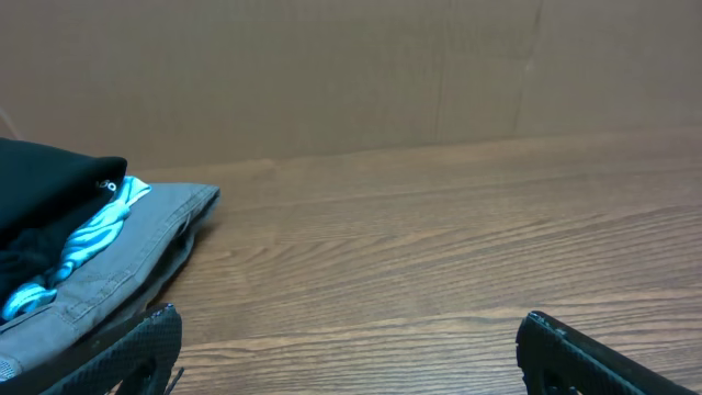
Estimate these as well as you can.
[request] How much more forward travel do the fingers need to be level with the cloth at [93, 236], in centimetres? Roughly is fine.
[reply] Estimated 19 centimetres.
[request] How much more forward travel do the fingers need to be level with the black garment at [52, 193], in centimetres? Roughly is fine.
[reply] Estimated 19 centimetres.
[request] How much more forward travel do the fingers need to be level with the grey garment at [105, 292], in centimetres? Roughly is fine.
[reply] Estimated 13 centimetres.
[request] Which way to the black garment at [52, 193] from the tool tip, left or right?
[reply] Hmm, left.
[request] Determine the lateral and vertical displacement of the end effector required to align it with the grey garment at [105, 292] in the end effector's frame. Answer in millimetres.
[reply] To center the grey garment at [105, 292] on the tool axis, the gripper moves 182 millimetres left and 105 millimetres down.
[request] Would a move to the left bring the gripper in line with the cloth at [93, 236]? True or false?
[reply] true
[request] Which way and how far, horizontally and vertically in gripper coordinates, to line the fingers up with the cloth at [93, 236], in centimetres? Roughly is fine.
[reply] The alignment correction needed for the cloth at [93, 236] in gripper coordinates is 23 centimetres left and 10 centimetres down.
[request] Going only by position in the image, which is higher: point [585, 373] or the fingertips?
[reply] In the image, the fingertips appear higher than point [585, 373].
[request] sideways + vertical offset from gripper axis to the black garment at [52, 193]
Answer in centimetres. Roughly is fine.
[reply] The alignment correction needed for the black garment at [52, 193] in the gripper frame is 24 centimetres left and 5 centimetres down.
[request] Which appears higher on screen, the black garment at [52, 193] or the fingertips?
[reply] The black garment at [52, 193] is higher in the image.
